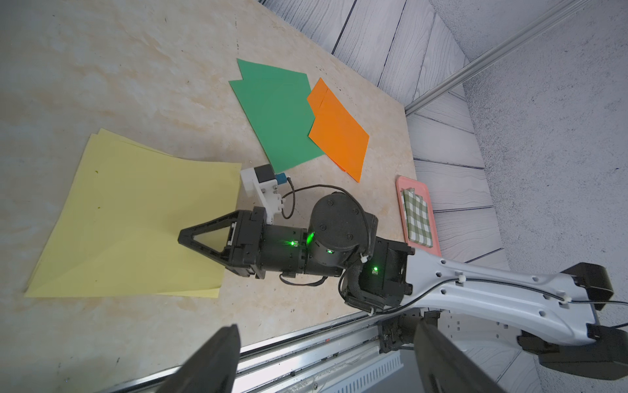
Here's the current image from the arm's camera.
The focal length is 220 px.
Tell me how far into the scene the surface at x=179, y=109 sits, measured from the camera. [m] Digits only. 0.359
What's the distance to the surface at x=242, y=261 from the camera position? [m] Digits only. 0.238
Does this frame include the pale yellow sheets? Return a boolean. True
